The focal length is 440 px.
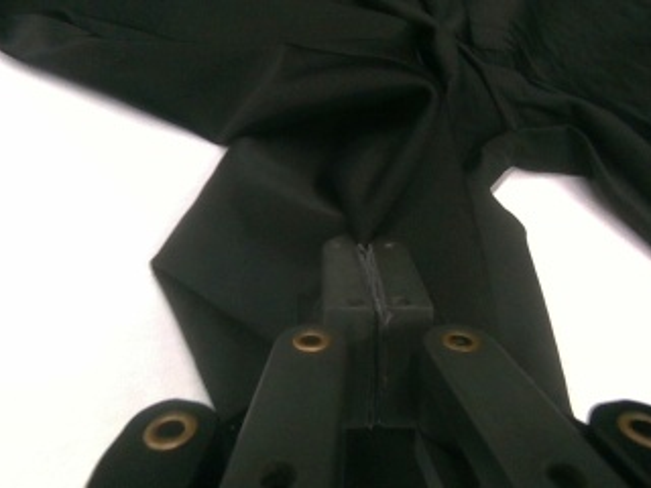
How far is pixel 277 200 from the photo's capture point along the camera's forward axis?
13.6 centimetres

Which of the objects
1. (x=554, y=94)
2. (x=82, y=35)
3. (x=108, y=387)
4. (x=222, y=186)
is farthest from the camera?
(x=554, y=94)

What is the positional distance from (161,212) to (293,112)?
0.060 meters

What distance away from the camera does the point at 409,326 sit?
0.080m

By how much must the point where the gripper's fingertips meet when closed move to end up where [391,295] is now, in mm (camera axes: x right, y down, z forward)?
(5, 2, -31)

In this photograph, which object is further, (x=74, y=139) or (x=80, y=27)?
(x=80, y=27)

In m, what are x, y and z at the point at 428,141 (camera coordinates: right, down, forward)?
(0.040, -0.040, 0.172)

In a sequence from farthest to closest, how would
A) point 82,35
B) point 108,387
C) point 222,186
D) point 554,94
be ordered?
point 554,94
point 82,35
point 222,186
point 108,387

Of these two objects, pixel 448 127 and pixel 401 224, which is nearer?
pixel 401 224

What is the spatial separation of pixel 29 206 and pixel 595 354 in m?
0.188

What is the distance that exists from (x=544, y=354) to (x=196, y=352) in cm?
10.3

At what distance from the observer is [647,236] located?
18.2cm

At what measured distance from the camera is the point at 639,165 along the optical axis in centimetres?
19.1

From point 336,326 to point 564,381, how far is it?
3.52 inches

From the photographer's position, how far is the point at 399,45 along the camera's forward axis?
0.200m

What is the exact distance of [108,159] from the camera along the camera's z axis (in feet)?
0.466

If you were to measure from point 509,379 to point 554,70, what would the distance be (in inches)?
8.04

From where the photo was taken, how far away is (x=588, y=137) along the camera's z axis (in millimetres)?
200

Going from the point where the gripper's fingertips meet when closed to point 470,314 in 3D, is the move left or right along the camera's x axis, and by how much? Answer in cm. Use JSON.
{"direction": "right", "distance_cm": 3.6}

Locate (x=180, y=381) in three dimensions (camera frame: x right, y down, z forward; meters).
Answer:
(-0.036, 0.034, 0.108)

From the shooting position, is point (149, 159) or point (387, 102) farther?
point (387, 102)

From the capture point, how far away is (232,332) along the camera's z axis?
4.10 inches

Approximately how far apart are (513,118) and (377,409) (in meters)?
0.157

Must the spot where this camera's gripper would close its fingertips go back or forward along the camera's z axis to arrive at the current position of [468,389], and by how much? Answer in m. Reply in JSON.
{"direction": "back", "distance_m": 0.051}

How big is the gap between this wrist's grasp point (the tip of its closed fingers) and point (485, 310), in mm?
50

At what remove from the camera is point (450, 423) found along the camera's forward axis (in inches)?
2.50

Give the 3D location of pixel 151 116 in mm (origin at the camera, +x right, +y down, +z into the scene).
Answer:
(-60, -44, 151)
